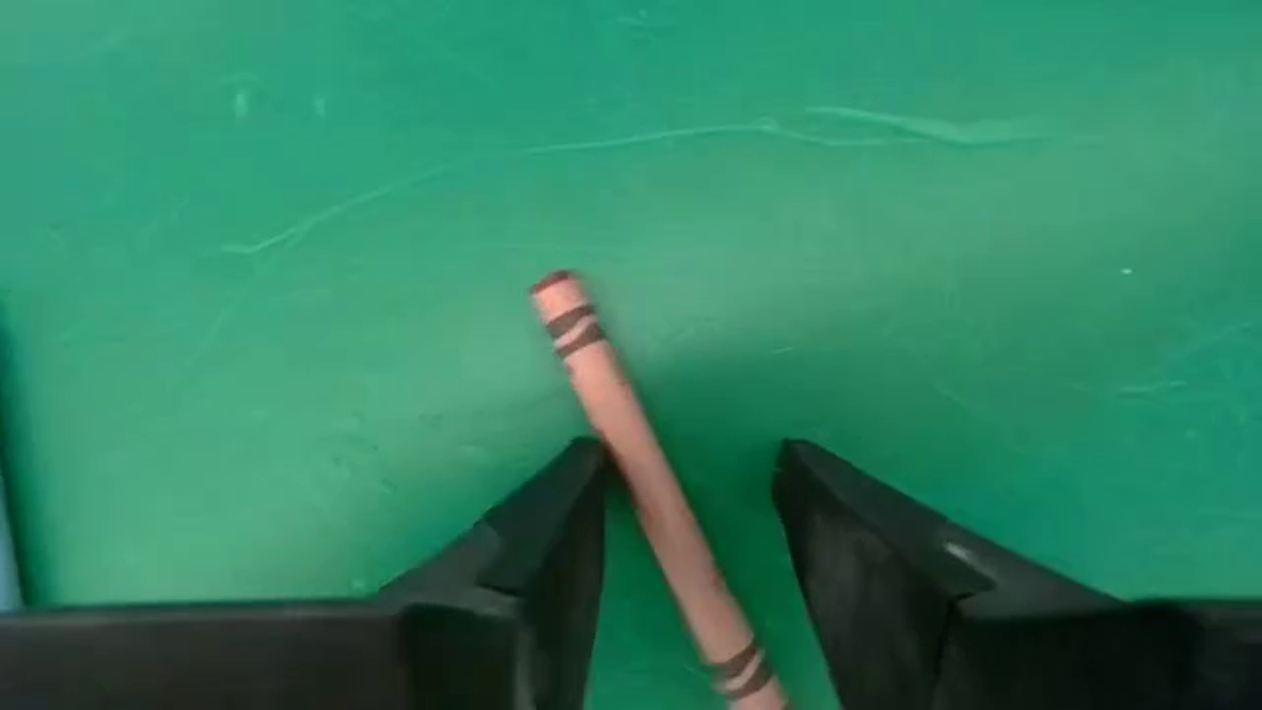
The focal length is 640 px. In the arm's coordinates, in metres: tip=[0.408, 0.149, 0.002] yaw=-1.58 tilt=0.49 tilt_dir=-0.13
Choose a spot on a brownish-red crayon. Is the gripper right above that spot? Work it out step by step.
Brownish-red crayon: pixel (622, 426)
Going straight down, the gripper lands at: (695, 471)
Gap right in the picture ≈ -0.013 m
Gap up in the picture ≈ 0.008 m
Picture right, in the arm's axes = (cos(yaw), sin(yaw)) = (cos(-1.58), sin(-1.58)) = (-0.009, -1.000)
Picture up, in the arm's axes = (-sin(yaw), cos(yaw)) = (1.000, -0.009)
Move = gap right × picture right + gap up × picture up = -0.013 × (-0.009, -1.000) + 0.008 × (1.000, -0.009) = (0.008, 0.013) m
New position = tip + move = (0.408, 0.149) + (0.008, 0.013) = (0.416, 0.162) m
Distance to move = √(0.008² + 0.013²) = 0.015 m
Lined up (within 0.02 m)? 0.015 < 0.02, so yes
